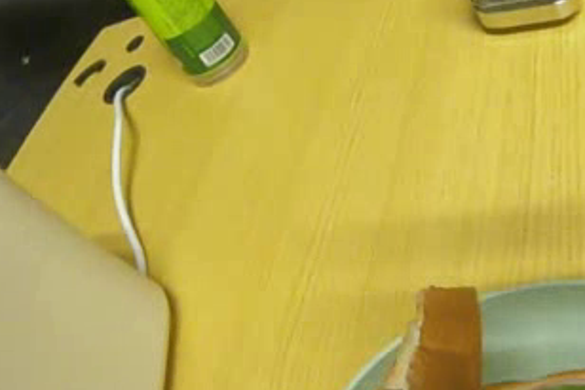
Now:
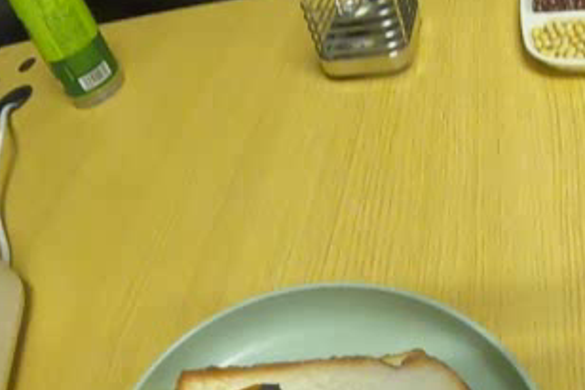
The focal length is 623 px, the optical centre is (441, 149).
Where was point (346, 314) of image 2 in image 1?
[560, 315]
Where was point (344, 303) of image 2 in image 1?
[566, 298]
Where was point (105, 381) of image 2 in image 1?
out of view
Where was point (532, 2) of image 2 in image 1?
out of view
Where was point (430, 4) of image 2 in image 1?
out of view
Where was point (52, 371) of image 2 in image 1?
[207, 389]
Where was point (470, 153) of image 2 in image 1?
out of view
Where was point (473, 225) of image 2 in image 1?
out of view
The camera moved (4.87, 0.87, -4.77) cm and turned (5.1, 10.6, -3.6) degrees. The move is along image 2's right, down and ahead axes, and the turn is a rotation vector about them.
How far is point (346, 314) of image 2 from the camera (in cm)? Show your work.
Same point in image 1: (560, 315)
Lens distortion: too large to triangulate
Depth ≈ 29.7 cm
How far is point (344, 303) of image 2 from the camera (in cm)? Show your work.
Same point in image 1: (566, 298)
Lens distortion: too large to triangulate
Depth ≈ 29.7 cm
